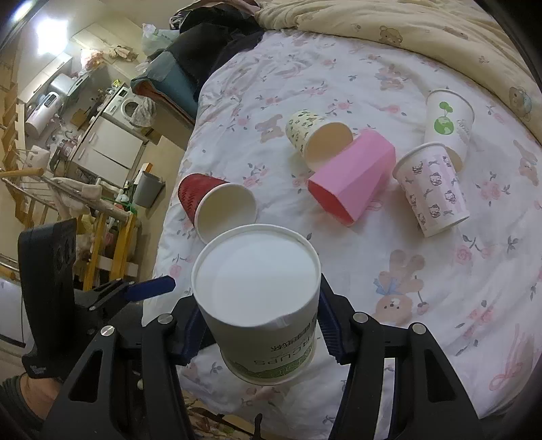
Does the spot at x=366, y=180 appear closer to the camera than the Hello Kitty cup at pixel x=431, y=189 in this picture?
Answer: no
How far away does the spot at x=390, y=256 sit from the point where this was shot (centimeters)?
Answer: 17.9 cm
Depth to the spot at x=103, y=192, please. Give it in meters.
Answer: 1.871 m
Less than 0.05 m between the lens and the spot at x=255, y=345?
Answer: no
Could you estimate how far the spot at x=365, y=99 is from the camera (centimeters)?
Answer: 26.0 cm
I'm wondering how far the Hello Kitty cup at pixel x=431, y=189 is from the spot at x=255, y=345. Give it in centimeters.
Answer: 17.4 cm
